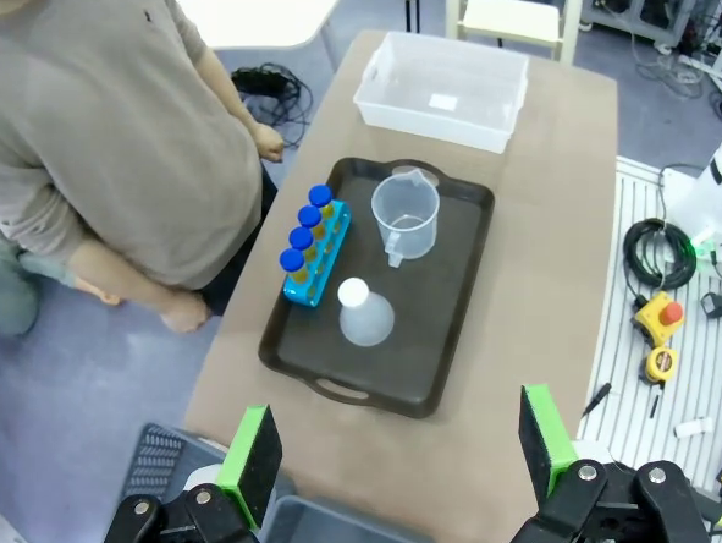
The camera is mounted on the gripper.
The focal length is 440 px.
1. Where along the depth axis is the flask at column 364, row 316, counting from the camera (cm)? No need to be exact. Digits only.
59
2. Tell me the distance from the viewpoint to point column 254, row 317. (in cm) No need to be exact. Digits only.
72
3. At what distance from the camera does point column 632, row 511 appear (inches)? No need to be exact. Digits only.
3
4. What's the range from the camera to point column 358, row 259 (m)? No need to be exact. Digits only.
0.73
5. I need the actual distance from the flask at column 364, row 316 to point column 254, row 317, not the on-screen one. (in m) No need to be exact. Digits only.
0.22
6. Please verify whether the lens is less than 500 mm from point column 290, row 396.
no
